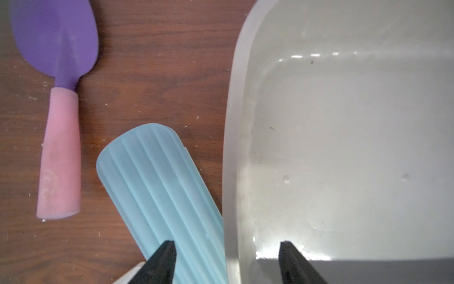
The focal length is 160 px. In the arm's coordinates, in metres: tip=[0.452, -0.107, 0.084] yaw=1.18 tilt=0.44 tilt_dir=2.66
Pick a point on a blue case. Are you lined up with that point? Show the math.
Blue case: at (159, 184)
Spot straight below the gripper: (227, 239)
Gap right in the picture ≈ -0.059 m
Gap up in the picture ≈ 0.021 m
Picture right, in the arm's axes = (cos(yaw), sin(yaw)) = (cos(1.18), sin(1.18)) = (0.381, 0.925)
Picture up, in the arm's axes = (-sin(yaw), cos(yaw)) = (-0.925, 0.381)
Move = gap right · picture right + gap up · picture up = -0.059 · (0.381, 0.925) + 0.021 · (-0.925, 0.381) = (-0.042, -0.047) m
Target = tip + move = (0.452, -0.107) + (-0.042, -0.047) = (0.410, -0.154) m
Length of the move = √((-0.042)² + (-0.047)²) = 0.063 m
Lined up (within 0.02 m)? 0.063 ≥ 0.02, so no
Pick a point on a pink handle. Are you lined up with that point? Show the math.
Pink handle: at (59, 122)
Spot straight below the gripper: (227, 239)
Gap right in the picture ≈ -0.140 m
Gap up in the picture ≈ 0.073 m
Picture right, in the arm's axes = (cos(yaw), sin(yaw)) = (cos(1.18), sin(1.18)) = (0.381, 0.925)
Picture up, in the arm's axes = (-sin(yaw), cos(yaw)) = (-0.925, 0.381)
Move = gap right · picture right + gap up · picture up = -0.140 · (0.381, 0.925) + 0.073 · (-0.925, 0.381) = (-0.121, -0.102) m
Target = tip + move = (0.452, -0.107) + (-0.121, -0.102) = (0.331, -0.209) m
Length of the move = √((-0.121)² + (-0.102)²) = 0.158 m
Lined up (within 0.02 m)? 0.158 ≥ 0.02, so no
